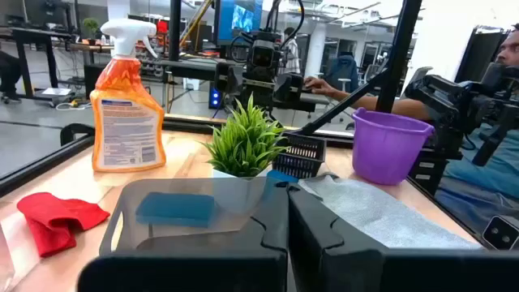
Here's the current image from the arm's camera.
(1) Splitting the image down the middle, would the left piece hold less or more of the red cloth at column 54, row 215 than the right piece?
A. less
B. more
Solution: B. more
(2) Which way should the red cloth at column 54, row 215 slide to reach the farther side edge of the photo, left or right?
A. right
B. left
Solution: A. right
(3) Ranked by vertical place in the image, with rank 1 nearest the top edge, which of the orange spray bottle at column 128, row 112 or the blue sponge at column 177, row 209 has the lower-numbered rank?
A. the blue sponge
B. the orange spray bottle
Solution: B. the orange spray bottle
